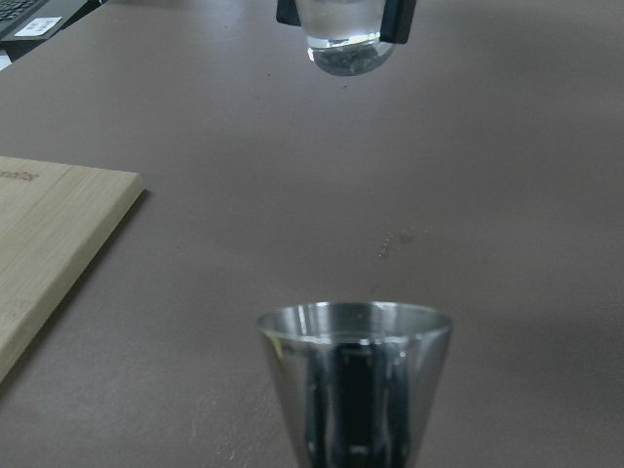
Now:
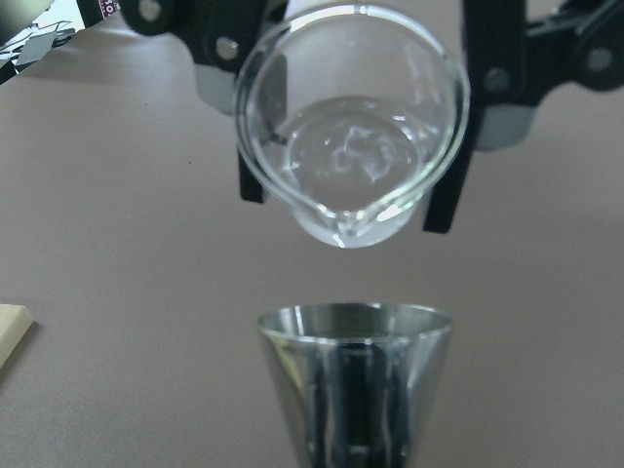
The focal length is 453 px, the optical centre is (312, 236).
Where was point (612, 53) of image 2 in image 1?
moved
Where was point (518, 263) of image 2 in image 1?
[581, 160]
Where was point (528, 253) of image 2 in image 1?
[592, 152]
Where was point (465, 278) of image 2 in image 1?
[529, 169]
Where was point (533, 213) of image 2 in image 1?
[599, 120]
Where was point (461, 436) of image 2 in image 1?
[519, 284]
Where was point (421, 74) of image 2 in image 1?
out of view
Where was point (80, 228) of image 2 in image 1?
[176, 122]
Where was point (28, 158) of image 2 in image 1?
[125, 68]
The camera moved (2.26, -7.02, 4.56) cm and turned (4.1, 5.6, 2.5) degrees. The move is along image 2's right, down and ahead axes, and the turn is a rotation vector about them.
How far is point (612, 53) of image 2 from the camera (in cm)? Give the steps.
Match in image 1: it moved, so can't triangulate
Depth ~ 9.0 cm
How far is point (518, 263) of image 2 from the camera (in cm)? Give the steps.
Match in image 1: (581, 160)
Lens distortion: small
With the camera's turn undone = (581, 160) rotated by (-4.1, -5.6, -2.5) degrees = (519, 186)
Shift in y = 186 - 263 = -77 px
Pixels from centre = 186 - 236 = -50 px
Depth = (focal length * move down - pixels from centre * move ahead) / shift = (453 * (-7.02) - (-50) * 4.56) / (-77) = (-3180.06 - (-228)) / (-77) = -2952.06 / (-77) = 38.3 cm
